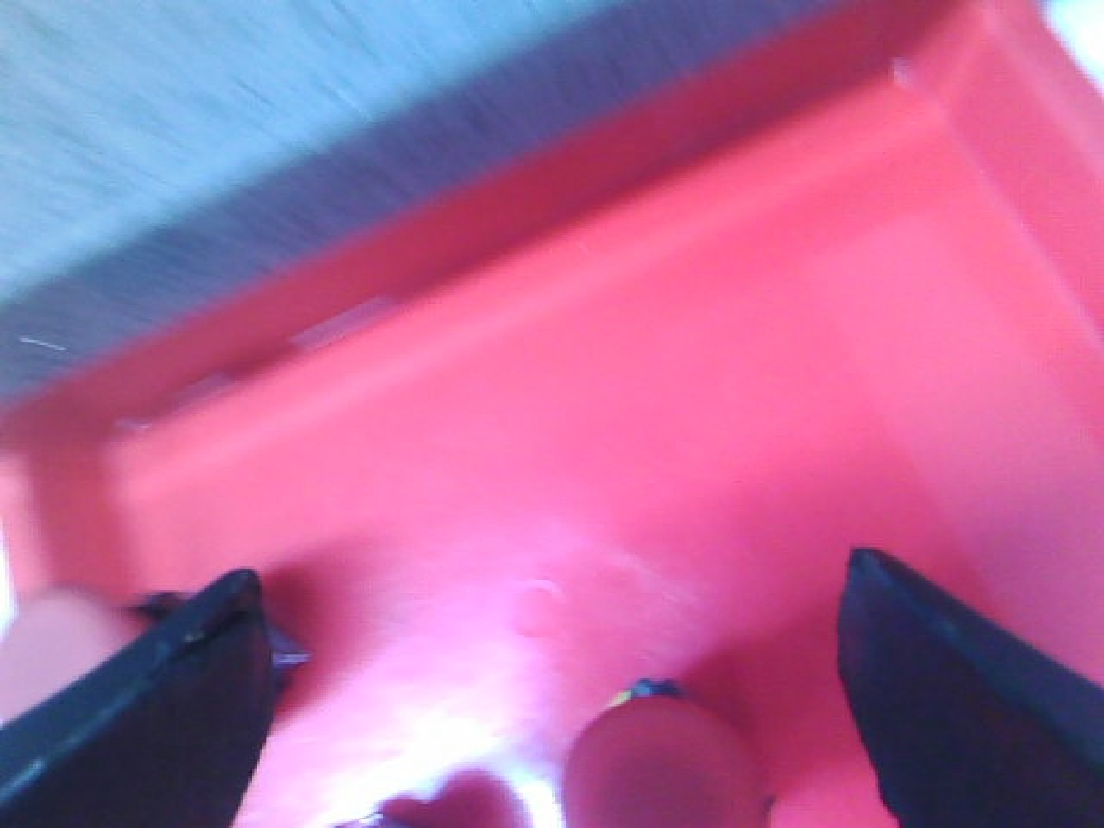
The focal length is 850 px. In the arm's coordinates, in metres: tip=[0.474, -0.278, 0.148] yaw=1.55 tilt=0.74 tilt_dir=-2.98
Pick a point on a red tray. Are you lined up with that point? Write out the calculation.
Red tray: pixel (583, 473)
Where the gripper would land if lowered straight down: (647, 673)
Gap right in the picture ~ -0.014 m
Gap up in the picture ~ 0.055 m
Picture right, in the arm's axes = (cos(yaw), sin(yaw)) = (cos(1.55), sin(1.55)) = (0.021, 1.000)
Picture up, in the arm's axes = (-sin(yaw), cos(yaw)) = (-1.000, 0.021)
Move = gap right * picture right + gap up * picture up = -0.014 * (0.021, 1.000) + 0.055 * (-1.000, 0.021) = (-0.055, -0.013) m
Goal = tip + move = (0.474, -0.278) + (-0.055, -0.013) = (0.419, -0.291) m
Length of the move = sqrt((-0.055)**2 + (-0.013)**2) = 0.057 m
Lined up (within 0.02 m)? 0.057 >= 0.02, so no
